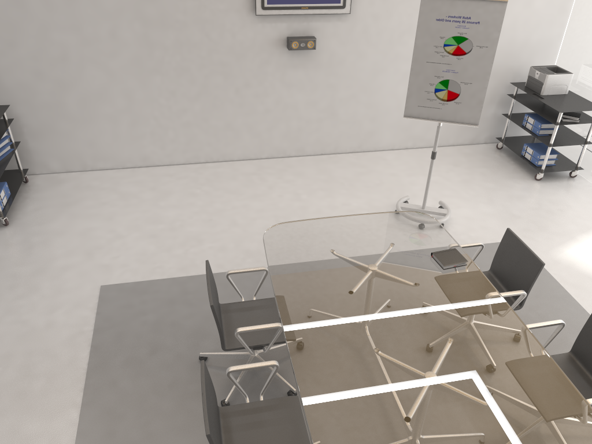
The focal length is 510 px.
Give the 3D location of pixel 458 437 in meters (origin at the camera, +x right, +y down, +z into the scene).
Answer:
(0.73, 0.97, 2.31)

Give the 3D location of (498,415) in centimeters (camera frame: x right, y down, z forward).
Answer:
(96, 91, 242)

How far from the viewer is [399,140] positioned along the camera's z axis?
6479 mm

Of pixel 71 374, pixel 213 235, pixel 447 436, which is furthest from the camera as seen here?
pixel 213 235

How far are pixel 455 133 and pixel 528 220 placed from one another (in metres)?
1.81

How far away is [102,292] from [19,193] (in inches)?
80.6

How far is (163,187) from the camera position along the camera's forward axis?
5.58 m

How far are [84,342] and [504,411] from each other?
280 cm

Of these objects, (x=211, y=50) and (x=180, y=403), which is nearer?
(x=180, y=403)

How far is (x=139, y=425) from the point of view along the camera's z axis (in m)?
3.13

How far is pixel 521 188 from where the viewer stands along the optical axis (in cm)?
578

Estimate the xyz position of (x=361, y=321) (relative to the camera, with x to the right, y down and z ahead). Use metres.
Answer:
(0.37, 0.56, 2.92)

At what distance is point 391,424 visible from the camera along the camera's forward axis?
2.36m

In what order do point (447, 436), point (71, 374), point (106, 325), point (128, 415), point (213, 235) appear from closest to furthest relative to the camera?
point (447, 436) < point (128, 415) < point (71, 374) < point (106, 325) < point (213, 235)

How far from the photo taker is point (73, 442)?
3.03m

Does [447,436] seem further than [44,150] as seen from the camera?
No

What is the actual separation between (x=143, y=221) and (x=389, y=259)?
2660 millimetres

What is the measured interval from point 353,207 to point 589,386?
2853mm

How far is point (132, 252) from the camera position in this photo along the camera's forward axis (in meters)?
4.59

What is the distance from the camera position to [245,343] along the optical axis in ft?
9.90

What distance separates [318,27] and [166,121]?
195 cm

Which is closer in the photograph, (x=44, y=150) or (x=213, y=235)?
(x=213, y=235)

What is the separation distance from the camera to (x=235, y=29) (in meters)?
5.34
